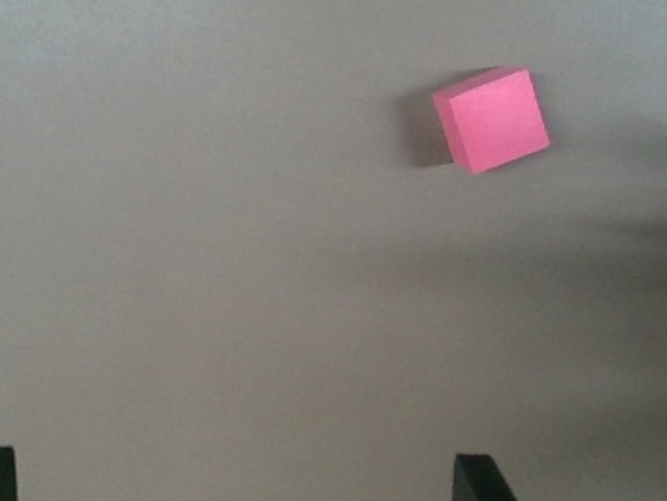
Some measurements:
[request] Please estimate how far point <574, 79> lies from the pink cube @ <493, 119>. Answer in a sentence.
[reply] The Euclidean distance from point <574, 79> to the pink cube @ <493, 119> measures 102mm.
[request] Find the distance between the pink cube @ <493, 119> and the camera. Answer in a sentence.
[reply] Relative to the camera, the pink cube @ <493, 119> sits at a depth of 537mm.
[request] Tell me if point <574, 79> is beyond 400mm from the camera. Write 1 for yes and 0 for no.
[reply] 1
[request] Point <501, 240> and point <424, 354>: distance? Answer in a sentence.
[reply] The vector from point <501, 240> to point <424, 354> has a length of 116mm.
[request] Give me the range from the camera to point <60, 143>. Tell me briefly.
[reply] Point <60, 143> sits 580mm from the camera.
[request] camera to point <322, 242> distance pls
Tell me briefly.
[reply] In this image, the depth of point <322, 242> is roughly 616mm.
